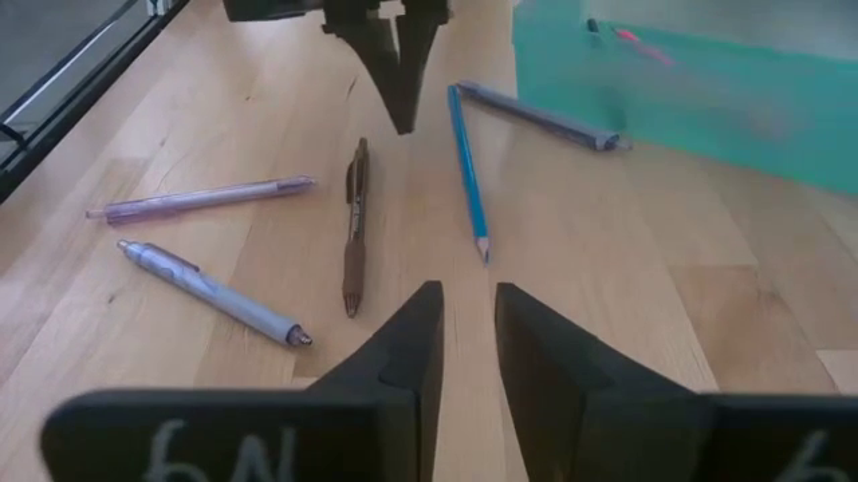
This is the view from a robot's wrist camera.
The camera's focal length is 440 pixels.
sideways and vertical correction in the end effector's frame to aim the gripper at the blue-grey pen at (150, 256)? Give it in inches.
It's 6.6 inches to the left and 1.5 inches down.

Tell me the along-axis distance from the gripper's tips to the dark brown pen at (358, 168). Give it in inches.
About 7.6 inches.

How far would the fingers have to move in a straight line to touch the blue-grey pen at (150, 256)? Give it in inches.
8.5 inches in a straight line.

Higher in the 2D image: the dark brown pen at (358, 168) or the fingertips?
The dark brown pen at (358, 168) is higher in the 2D image.

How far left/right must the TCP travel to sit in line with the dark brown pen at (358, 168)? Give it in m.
Probably 0.058 metres to the left.

